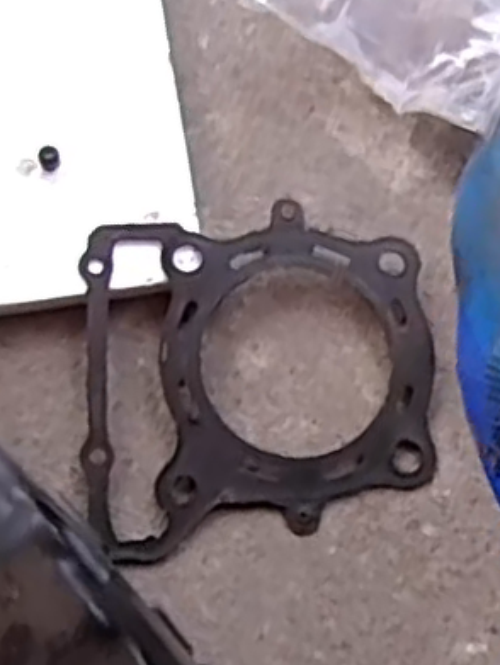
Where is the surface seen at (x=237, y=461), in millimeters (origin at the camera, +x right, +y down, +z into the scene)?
(-5, 51, 404)

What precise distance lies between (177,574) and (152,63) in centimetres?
22.0

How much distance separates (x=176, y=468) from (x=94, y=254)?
0.094 m

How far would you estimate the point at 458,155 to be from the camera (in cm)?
45.5

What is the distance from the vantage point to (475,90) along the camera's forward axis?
1.489 feet

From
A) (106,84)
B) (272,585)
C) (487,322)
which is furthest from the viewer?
(106,84)

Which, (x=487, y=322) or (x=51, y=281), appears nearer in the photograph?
(x=487, y=322)

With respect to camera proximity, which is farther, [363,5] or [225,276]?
[363,5]

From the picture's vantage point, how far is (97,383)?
407mm

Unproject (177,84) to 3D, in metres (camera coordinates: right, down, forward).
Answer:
(-0.033, -0.113, 0.457)

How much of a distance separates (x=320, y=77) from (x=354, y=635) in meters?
0.242

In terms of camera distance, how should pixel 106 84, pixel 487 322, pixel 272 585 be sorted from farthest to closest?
pixel 106 84, pixel 272 585, pixel 487 322

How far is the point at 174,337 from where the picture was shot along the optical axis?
0.409 metres

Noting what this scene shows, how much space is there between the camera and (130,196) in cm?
42.3

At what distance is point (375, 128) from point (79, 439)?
7.50 inches

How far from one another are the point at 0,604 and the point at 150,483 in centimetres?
21.8

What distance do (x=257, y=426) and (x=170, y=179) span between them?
111 mm

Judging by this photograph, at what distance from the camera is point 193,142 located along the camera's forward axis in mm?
450

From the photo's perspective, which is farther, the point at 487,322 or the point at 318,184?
the point at 318,184

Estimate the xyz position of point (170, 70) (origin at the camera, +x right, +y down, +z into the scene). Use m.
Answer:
(-0.035, -0.116, 0.446)

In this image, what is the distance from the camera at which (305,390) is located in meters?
0.419

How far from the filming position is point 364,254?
42.7 cm

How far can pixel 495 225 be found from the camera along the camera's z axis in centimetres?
19.1
